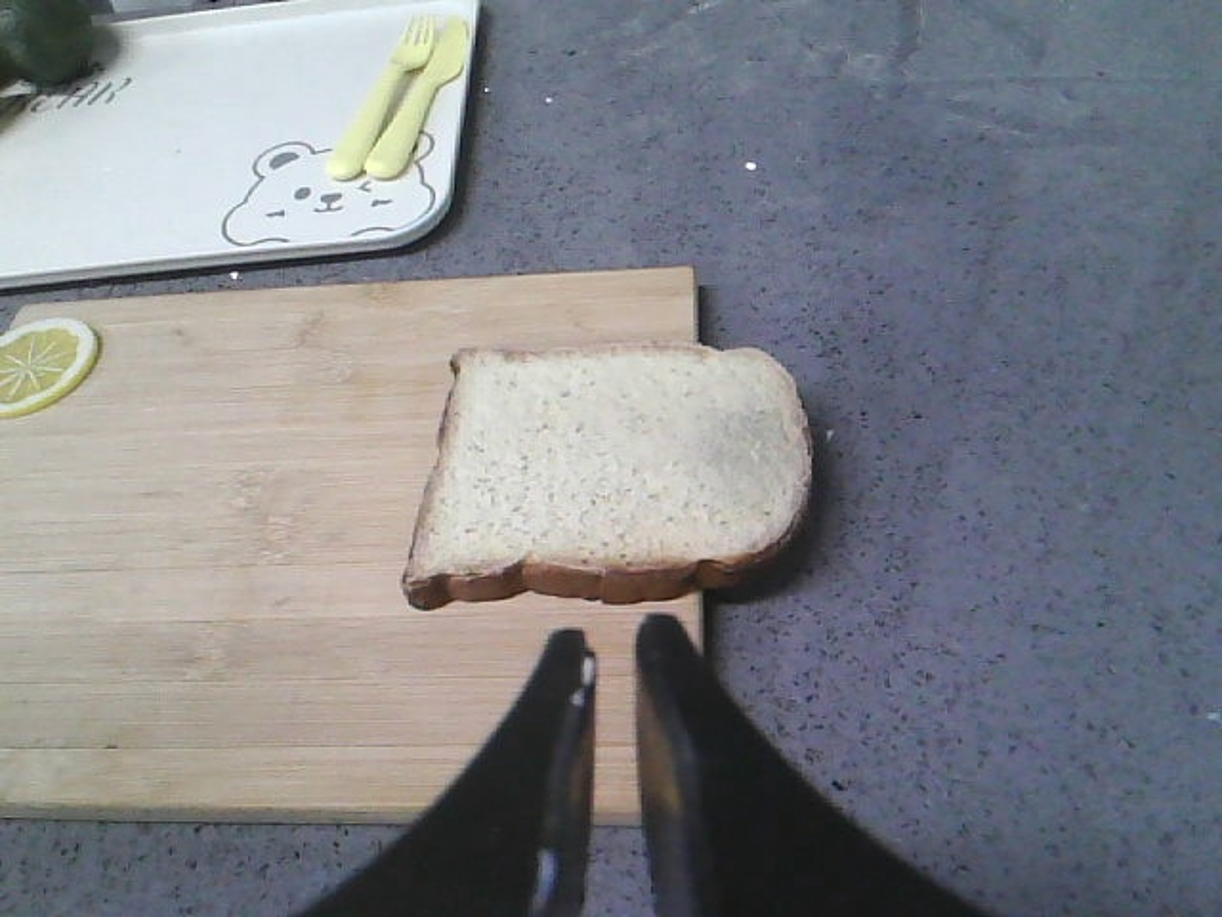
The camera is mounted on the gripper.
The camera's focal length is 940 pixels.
Question: Would getting the bread at [617, 472] to the white tray at [180, 157] involve moving it closer to the camera or farther from the camera?
A) farther B) closer
Answer: A

Question: On the screen, to get to the bread at [617, 472], which vertical direction does the white tray at [180, 157] need to take?
A) up B) down
Answer: B

Question: Someone wants to drag the white tray at [180, 157] to the bread at [617, 472]. Do they drag it right or left in the picture?
A) right B) left
Answer: A

Question: Is the bread at [617, 472] too wide relative to a 4 inches gripper opening?
A) No B) Yes
Answer: B

